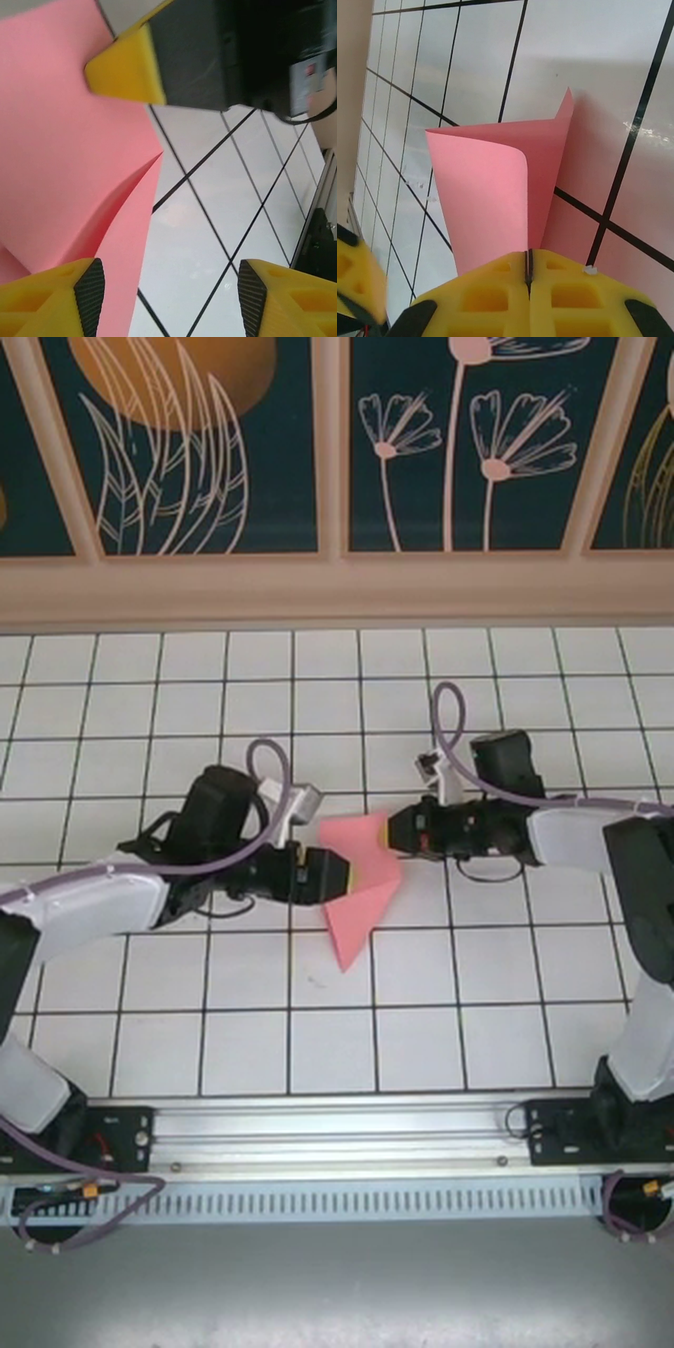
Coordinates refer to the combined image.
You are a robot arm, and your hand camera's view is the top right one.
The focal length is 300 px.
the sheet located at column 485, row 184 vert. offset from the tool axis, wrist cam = 0.2 in up
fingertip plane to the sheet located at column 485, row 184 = 1.6 in
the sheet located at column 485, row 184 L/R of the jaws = Left
